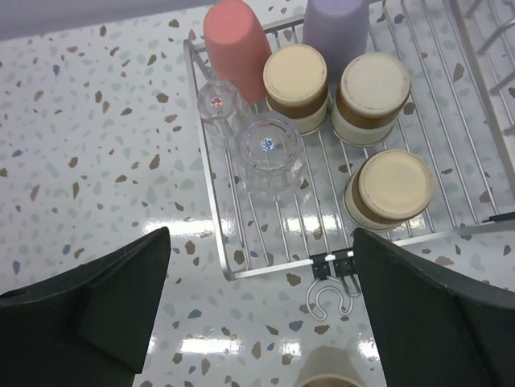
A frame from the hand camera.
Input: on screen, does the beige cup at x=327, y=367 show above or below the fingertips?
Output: below
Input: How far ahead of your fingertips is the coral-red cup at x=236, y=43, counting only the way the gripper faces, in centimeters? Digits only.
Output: 23
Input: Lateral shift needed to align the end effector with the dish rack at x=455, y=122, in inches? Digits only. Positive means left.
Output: -10
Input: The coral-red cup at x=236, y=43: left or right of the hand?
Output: left
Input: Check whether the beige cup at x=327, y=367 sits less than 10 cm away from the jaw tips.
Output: no
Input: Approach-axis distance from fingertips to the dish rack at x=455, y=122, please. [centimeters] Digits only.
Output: 25
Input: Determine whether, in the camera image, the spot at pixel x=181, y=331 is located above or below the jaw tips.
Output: below
